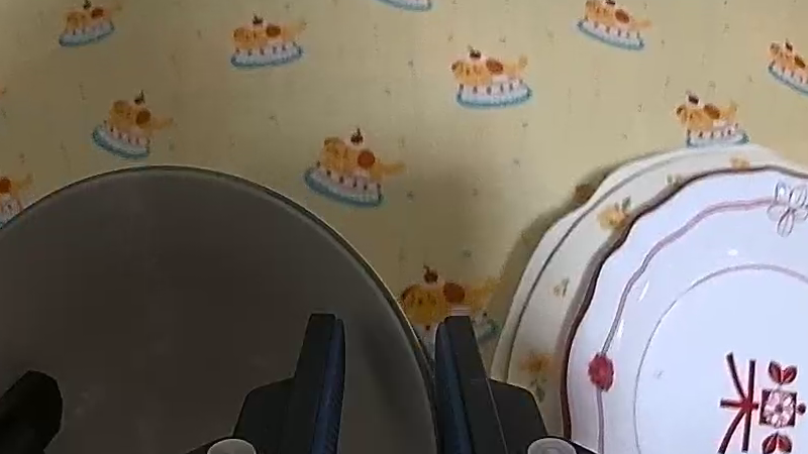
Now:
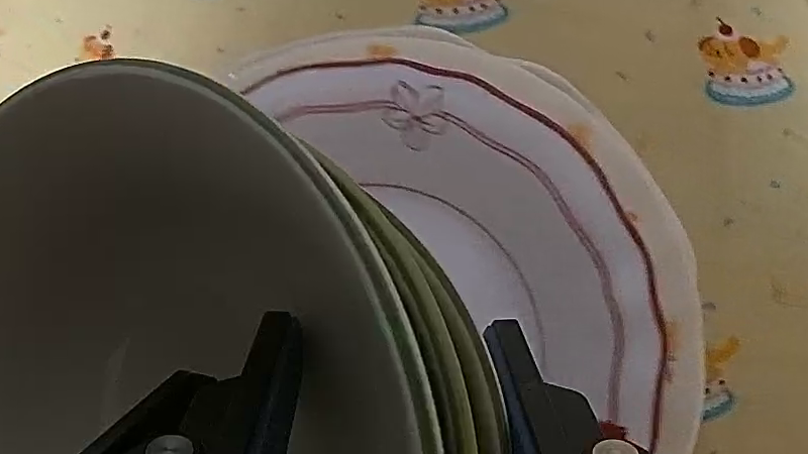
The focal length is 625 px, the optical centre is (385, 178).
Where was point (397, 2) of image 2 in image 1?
[665, 126]
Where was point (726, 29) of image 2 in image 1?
out of view
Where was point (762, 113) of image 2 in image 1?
out of view
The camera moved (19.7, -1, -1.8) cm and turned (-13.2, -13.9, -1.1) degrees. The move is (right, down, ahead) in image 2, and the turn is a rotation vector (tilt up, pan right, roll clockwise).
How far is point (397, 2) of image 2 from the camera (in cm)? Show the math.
In image 1: (665, 126)
Lens distortion: too large to triangulate
Depth by eye ≈ 24.9 cm
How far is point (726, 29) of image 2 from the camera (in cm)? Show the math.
In image 1: out of view, so can't triangulate
Depth by eye ≈ 21.1 cm
